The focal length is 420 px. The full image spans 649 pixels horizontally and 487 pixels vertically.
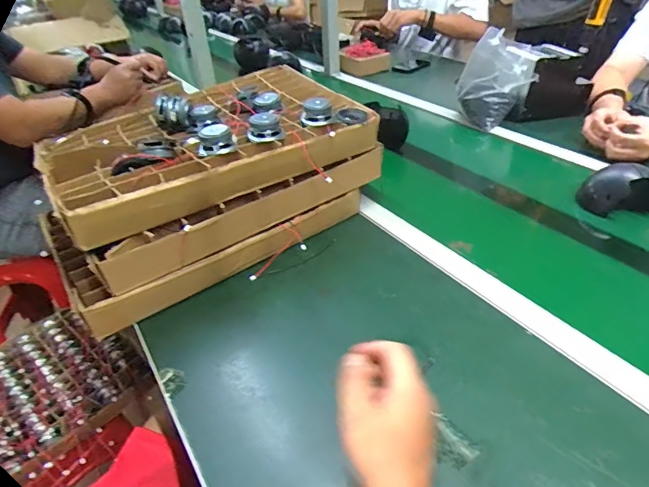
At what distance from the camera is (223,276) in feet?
1.96

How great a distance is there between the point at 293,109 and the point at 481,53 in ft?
1.62

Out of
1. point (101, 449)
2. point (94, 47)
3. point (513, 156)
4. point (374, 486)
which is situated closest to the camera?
point (374, 486)

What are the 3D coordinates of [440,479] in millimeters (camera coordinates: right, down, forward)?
(106, 216, 384)

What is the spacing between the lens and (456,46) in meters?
1.48

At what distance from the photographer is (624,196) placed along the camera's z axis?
25.97 inches

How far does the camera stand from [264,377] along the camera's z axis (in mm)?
484

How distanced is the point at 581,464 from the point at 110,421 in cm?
69.8

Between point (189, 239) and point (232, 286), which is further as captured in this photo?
point (232, 286)

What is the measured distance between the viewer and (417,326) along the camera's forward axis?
0.53m

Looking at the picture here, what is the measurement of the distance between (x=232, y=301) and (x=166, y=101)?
11.44 inches

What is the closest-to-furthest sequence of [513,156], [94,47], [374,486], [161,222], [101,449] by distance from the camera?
[374,486] → [161,222] → [101,449] → [513,156] → [94,47]

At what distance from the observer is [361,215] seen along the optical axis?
28.21 inches

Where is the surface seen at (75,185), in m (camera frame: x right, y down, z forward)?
(-0.294, -0.068, 0.496)

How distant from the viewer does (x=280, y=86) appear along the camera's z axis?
727 mm

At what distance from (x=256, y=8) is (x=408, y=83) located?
0.72 metres

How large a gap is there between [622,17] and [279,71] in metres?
1.17

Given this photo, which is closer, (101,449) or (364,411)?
(364,411)

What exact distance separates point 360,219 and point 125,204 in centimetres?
37.1

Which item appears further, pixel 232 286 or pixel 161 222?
pixel 232 286

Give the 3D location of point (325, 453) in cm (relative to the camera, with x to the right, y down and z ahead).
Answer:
(0.1, 20.5, 40.9)

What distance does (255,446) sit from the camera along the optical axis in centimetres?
42.2

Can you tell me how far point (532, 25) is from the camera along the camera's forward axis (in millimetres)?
1329
